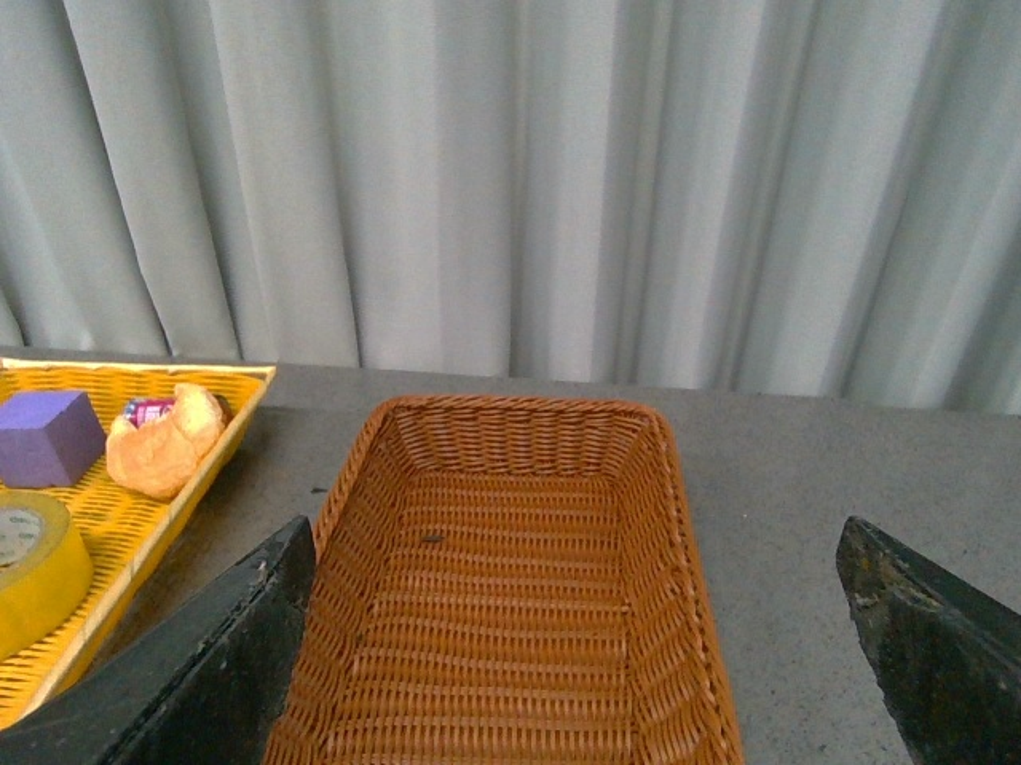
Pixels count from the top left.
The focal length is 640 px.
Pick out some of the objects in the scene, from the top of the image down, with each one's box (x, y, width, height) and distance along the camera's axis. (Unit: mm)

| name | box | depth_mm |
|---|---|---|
| yellow tray | [0, 359, 276, 371] | 485 |
| orange plush toy | [105, 382, 120, 118] | 495 |
| purple box | [0, 390, 105, 98] | 502 |
| brown wooden tray | [265, 397, 478, 368] | 439 |
| pink patterned object | [123, 398, 52, 29] | 541 |
| yellow tape roll | [0, 491, 93, 169] | 396 |

